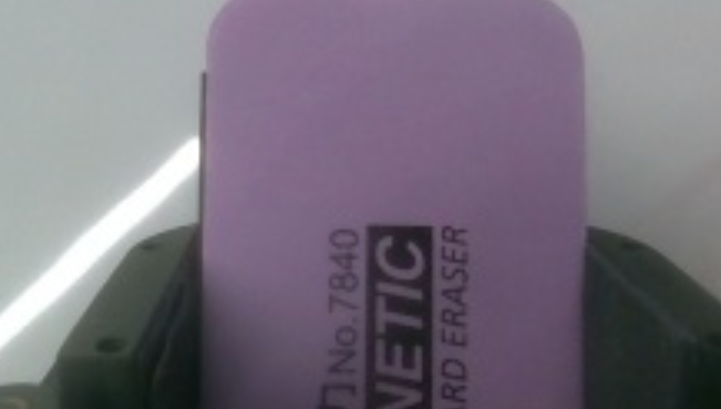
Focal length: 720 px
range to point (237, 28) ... 88 millimeters
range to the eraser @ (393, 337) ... 84 millimeters
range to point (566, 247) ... 88 millimeters
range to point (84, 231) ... 121 millimeters
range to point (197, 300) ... 85 millimeters
